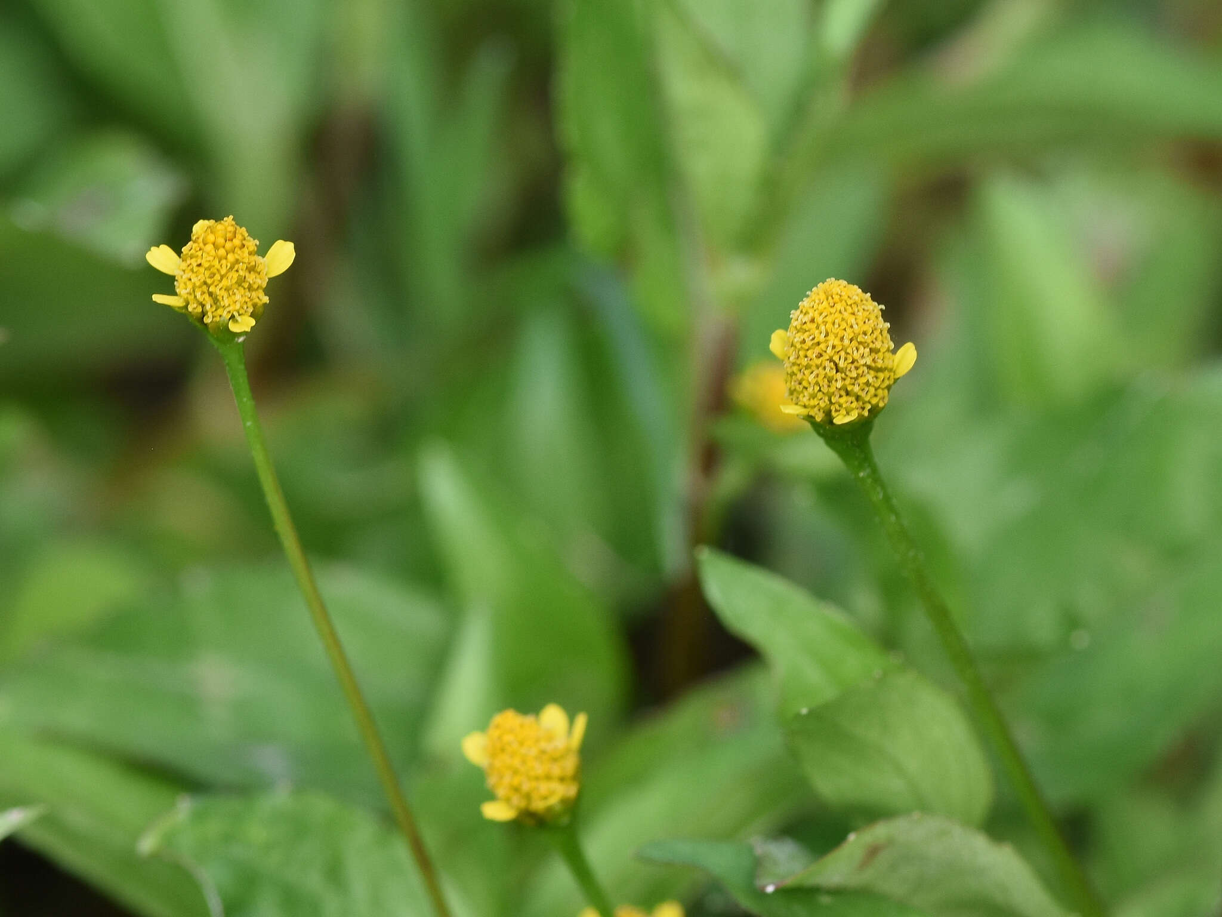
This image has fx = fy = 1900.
I need the width of the broad green leaf @ [514, 613]. I need it in m. Tell me briefly.
=> Close to 0.015 meters.
I'd like the distance from the camera to the broad green leaf @ [514, 613]. I need it in m. Tell me briefly.
=> Maybe 0.179 meters.
